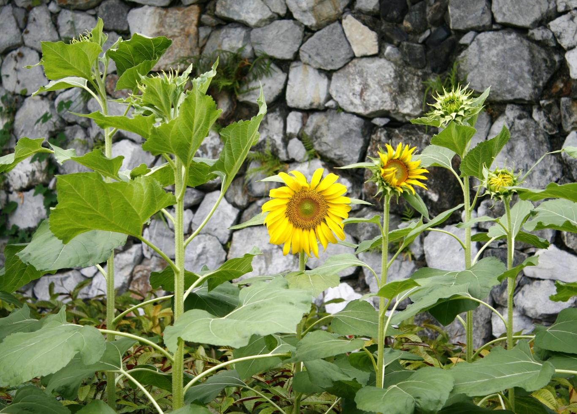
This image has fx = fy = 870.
- Planning a pinch grasp on the blooming yellow sunflower seen at x=306, y=212: how wide is it (meters)? Roughly is fine.
- 0.2 m.
